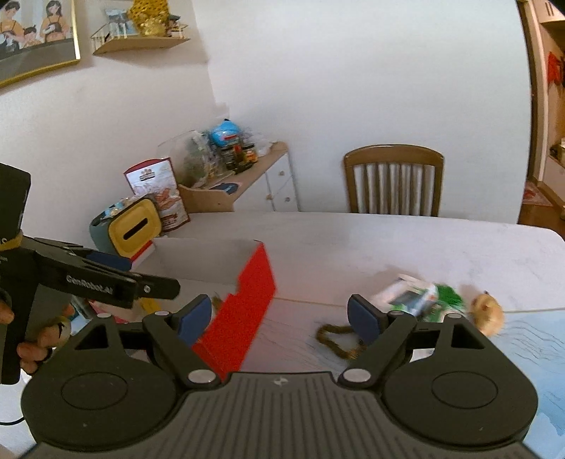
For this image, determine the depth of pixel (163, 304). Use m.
Roughly 0.492 m.
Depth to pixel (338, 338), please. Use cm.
36.6 cm from the camera.
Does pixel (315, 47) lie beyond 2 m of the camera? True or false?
false
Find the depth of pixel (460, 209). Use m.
1.116 m from the camera.
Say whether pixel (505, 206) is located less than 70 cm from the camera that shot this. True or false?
false
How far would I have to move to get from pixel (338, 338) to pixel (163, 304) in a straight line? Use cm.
Estimated: 34.8 cm.
